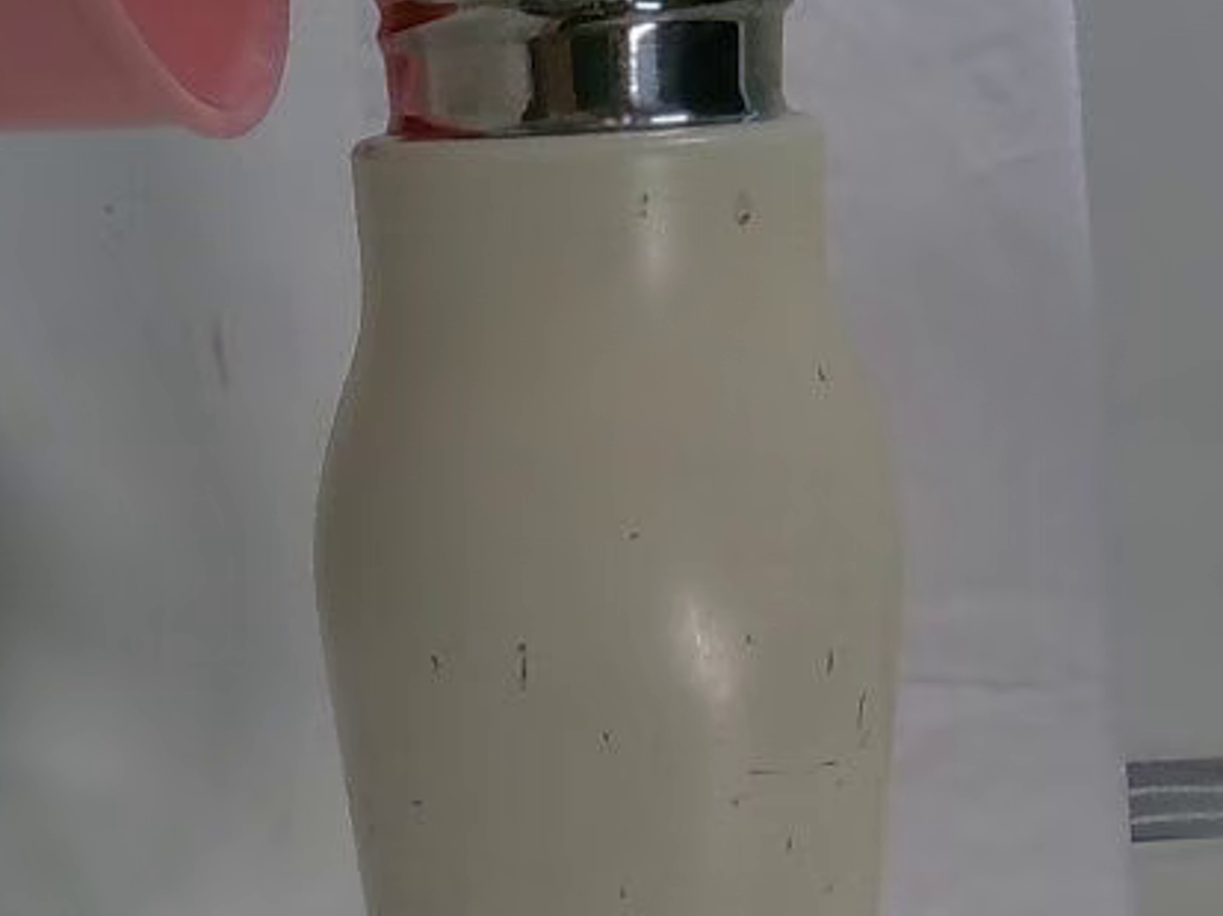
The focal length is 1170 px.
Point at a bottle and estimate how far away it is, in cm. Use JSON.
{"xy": [610, 527], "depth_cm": 11.0}
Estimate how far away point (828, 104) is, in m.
0.510
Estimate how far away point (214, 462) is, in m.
0.312
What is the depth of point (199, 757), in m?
0.289
